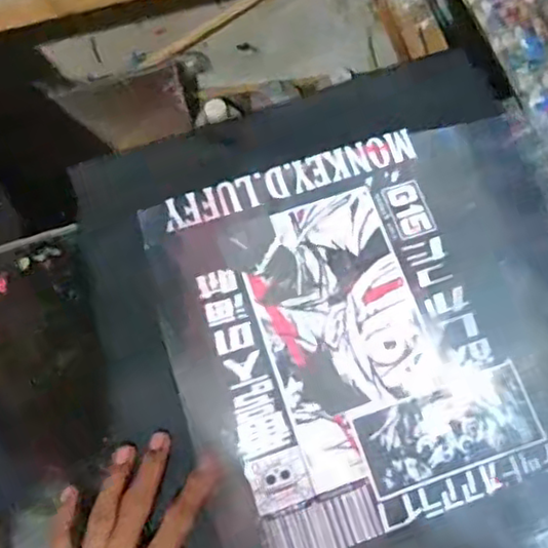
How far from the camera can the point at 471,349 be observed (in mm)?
504

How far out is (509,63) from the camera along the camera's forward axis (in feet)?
1.99

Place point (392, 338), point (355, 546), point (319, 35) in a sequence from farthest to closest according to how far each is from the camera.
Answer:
1. point (319, 35)
2. point (392, 338)
3. point (355, 546)

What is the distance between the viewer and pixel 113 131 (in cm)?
102.5

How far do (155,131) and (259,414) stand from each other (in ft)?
2.12

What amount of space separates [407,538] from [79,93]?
30.59 inches

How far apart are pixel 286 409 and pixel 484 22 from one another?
1.322 ft

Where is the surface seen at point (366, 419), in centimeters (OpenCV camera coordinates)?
(6.8, 10.6, 49.0)

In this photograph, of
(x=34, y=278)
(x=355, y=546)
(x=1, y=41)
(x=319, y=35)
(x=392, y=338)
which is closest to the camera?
(x=355, y=546)

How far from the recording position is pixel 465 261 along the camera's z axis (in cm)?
53.2

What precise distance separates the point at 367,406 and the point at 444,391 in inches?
2.30

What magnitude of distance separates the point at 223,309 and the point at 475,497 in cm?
23.1

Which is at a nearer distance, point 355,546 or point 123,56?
point 355,546

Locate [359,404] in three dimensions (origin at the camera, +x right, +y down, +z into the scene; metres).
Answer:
(0.063, 0.096, 0.495)

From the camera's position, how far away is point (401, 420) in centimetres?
48.8

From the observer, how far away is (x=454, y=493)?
0.47 m

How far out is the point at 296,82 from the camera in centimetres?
111.5

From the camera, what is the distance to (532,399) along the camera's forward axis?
1.601 ft

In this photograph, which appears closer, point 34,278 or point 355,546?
point 355,546

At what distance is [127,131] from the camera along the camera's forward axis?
1.03 metres

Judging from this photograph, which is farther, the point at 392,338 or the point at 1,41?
the point at 1,41

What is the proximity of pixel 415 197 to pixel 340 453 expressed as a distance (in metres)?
0.21

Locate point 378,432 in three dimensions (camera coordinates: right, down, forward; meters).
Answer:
(0.076, 0.115, 0.487)
